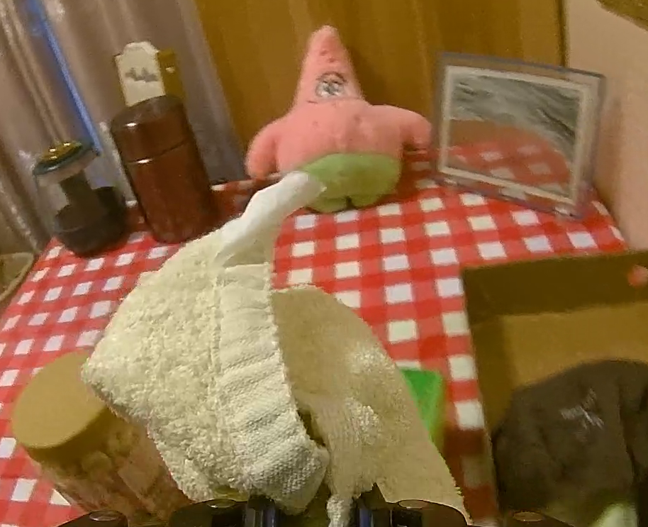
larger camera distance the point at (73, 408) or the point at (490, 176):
The point at (490, 176).
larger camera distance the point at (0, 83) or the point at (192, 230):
The point at (0, 83).
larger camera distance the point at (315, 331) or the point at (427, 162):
The point at (427, 162).
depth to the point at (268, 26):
71 centimeters.
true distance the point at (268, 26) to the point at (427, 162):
30 centimeters.
